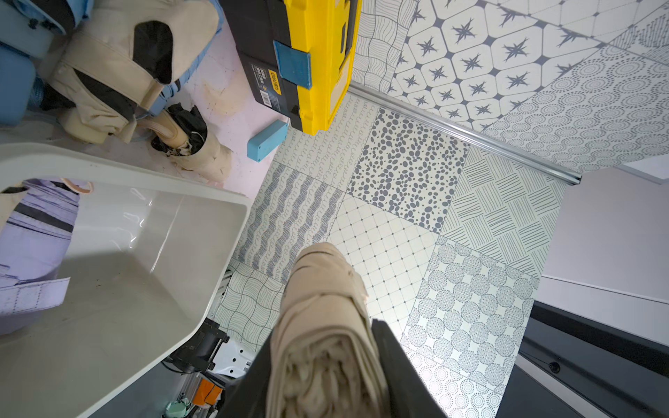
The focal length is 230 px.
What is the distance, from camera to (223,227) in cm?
37.0

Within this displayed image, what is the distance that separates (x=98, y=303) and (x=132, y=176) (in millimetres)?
267

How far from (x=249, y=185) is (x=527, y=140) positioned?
858 millimetres

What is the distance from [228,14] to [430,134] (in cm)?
70.1

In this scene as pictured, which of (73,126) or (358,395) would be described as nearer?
(358,395)

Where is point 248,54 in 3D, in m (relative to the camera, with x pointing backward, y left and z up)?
(-0.411, 0.142, 0.245)

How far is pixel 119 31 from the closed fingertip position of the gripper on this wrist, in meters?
0.286

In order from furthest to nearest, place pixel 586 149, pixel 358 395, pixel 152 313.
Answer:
pixel 586 149 → pixel 152 313 → pixel 358 395

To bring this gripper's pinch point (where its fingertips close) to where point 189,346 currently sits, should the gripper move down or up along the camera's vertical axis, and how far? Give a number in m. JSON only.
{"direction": "down", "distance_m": 0.194}

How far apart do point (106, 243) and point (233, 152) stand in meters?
0.284

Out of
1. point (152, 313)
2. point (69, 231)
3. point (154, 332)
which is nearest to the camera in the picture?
point (69, 231)

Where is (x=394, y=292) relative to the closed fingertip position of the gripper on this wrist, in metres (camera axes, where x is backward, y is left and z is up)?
(-0.675, -0.214, -0.223)

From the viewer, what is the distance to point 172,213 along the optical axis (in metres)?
0.371

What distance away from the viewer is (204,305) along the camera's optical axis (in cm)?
36.2

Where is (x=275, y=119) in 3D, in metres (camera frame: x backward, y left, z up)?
(-0.673, 0.156, 0.226)

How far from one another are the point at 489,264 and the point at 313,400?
88.4 centimetres

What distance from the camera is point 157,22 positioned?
189 mm

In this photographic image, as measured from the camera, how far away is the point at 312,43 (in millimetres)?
323

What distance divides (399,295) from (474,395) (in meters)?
0.346

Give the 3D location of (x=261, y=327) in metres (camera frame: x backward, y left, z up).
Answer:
(-0.795, 0.230, -0.394)

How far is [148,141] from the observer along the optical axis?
327 millimetres

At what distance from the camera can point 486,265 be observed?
2.500 ft

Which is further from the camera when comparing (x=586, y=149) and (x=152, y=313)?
(x=586, y=149)

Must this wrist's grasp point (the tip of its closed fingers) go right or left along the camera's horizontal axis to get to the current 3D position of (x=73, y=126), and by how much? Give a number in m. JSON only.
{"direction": "left", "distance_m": 0.222}

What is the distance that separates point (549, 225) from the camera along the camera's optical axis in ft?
2.514

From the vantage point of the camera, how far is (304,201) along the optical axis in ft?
2.724

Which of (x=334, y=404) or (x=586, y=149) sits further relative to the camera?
(x=586, y=149)
